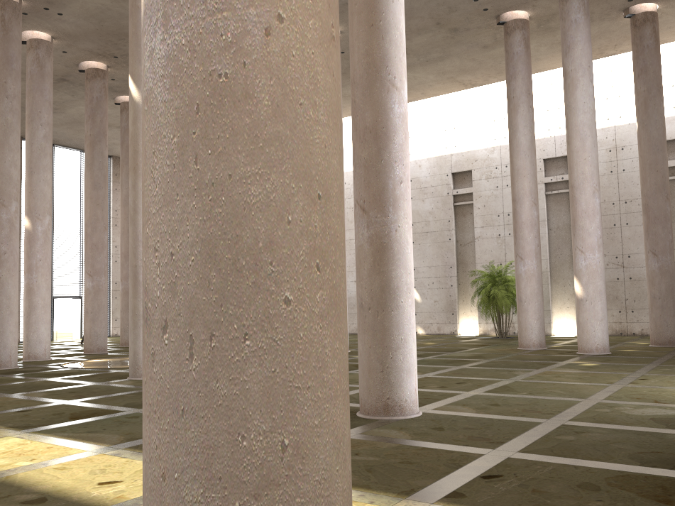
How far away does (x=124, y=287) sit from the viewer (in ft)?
85.2

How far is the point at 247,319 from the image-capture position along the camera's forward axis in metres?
2.11

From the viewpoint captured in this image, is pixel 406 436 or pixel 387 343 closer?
pixel 406 436

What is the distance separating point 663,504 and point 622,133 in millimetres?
22924

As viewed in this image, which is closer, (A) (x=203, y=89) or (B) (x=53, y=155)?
(A) (x=203, y=89)

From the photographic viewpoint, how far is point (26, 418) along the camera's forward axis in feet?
29.3

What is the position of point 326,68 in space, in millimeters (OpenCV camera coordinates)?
(-40, -698, 2384)

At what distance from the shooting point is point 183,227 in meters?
2.17

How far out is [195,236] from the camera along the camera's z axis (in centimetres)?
215

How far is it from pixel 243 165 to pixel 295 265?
1.27 ft

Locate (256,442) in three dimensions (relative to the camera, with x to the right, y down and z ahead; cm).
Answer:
(-27, 63, 209)

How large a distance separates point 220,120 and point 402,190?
6463 mm

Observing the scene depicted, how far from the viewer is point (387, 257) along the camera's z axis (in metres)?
8.33

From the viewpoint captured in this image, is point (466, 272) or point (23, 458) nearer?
point (23, 458)

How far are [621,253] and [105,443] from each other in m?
22.2

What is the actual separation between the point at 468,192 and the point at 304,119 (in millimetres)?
26763

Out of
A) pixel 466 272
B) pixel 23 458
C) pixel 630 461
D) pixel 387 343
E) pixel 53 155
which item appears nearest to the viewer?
pixel 630 461

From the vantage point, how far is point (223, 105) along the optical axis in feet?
7.12

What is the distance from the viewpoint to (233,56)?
7.17 feet

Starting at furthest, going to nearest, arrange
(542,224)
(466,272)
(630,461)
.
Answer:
(466,272), (542,224), (630,461)

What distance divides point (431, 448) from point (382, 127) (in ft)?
13.8

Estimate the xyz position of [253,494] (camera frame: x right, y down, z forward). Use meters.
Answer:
(-0.28, 0.79, 2.07)

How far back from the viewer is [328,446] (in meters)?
2.23
